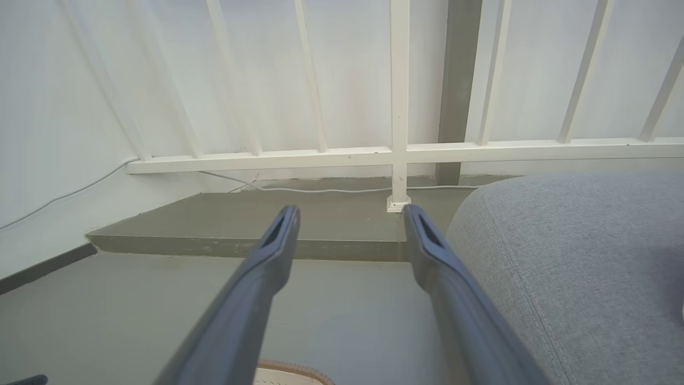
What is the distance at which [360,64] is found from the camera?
78.7 cm

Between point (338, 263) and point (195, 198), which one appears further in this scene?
point (195, 198)

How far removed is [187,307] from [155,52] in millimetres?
650

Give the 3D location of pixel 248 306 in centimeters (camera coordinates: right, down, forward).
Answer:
(-2.4, 2.9, 6.7)

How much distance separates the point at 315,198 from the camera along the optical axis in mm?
852

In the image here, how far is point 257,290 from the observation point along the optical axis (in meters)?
0.07

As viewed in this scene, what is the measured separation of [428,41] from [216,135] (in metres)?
0.76

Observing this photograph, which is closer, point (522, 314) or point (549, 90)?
point (522, 314)

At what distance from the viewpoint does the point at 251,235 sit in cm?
72.8

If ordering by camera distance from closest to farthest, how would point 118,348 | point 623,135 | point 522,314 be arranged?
1. point 522,314
2. point 118,348
3. point 623,135

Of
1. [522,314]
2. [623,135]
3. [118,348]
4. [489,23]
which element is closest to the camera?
[522,314]

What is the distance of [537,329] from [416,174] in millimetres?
765

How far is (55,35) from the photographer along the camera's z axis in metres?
0.59

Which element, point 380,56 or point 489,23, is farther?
point 380,56

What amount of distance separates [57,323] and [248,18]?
3.207 ft

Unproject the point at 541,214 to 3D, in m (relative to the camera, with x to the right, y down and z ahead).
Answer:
(0.226, 0.025, 0.291)

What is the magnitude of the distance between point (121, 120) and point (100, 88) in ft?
0.30

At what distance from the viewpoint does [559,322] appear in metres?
0.20

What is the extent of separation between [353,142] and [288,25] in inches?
16.02

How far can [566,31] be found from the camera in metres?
0.65

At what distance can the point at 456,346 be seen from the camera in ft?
0.20

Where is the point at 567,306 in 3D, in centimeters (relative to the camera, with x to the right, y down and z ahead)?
(18.6, 9.3, 20.9)

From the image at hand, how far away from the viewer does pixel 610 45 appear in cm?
64.9
